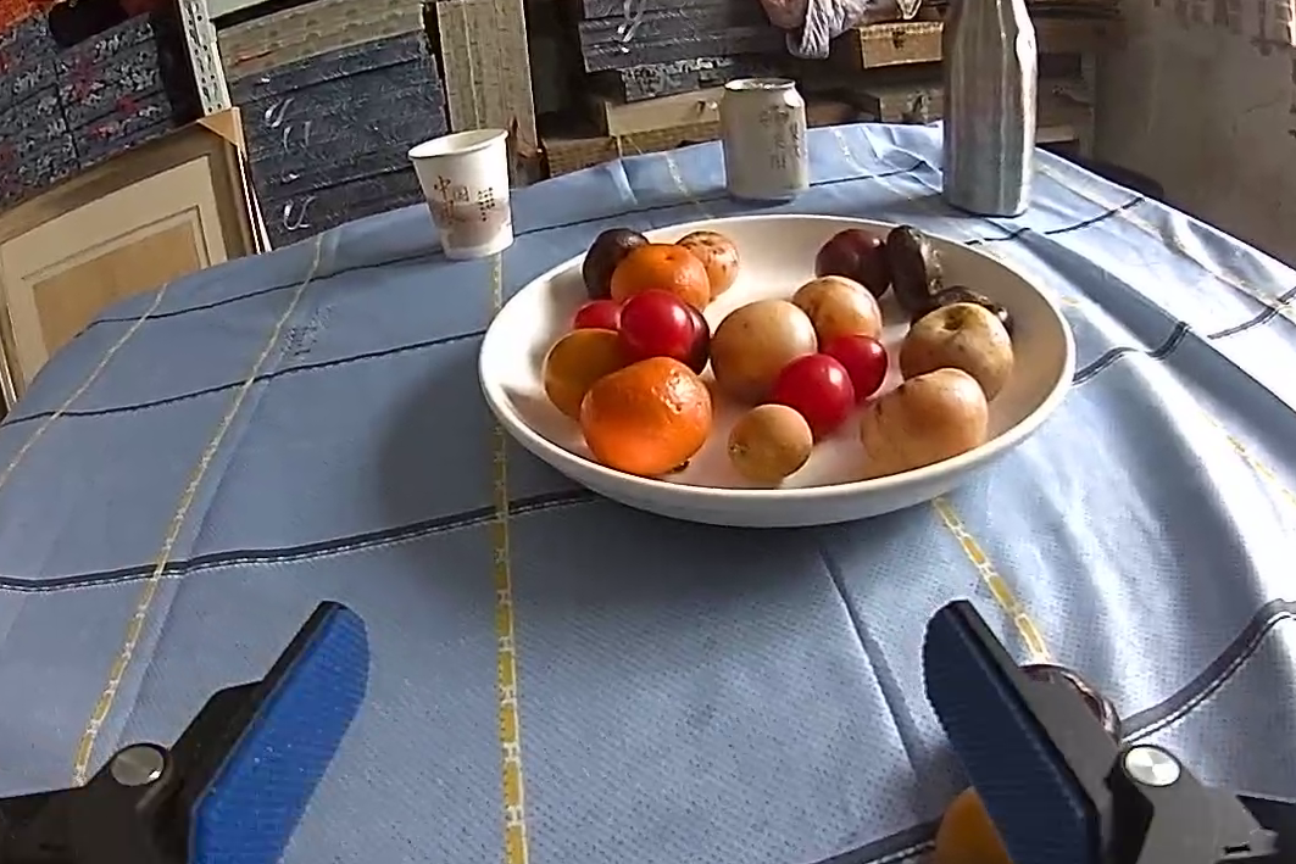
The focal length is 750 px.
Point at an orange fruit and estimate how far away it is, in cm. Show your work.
Location: (644, 418)
Opposite edges: (587, 444), (708, 393)
Size in pixels = √((708 - 587)² + (444 - 393)²) = 131 px
True size ≈ 4.6 cm
Depth = focal length × true size / size in pixels = 750 × 4.6 / 131 = 26.3 cm
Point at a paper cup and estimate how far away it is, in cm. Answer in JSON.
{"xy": [461, 171], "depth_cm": 48.3}
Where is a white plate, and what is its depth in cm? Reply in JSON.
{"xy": [779, 243], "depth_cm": 41.4}
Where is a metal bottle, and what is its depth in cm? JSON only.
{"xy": [990, 33], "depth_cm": 42.8}
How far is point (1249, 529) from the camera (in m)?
0.206
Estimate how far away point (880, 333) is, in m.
0.344
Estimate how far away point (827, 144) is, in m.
0.633
